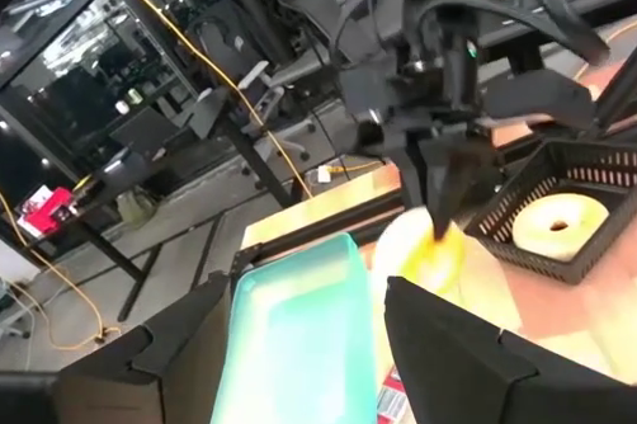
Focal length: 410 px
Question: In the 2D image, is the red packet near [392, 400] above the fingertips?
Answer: No

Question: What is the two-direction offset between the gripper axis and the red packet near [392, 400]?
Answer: Right 11.0cm; down 24.2cm

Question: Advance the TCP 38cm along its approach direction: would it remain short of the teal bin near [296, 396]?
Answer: No

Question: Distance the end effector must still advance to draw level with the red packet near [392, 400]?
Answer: 21.6cm

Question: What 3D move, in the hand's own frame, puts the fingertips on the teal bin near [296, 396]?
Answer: Right 2.2cm; down 29.9cm; forward 28.2cm

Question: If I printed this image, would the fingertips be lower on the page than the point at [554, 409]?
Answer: No

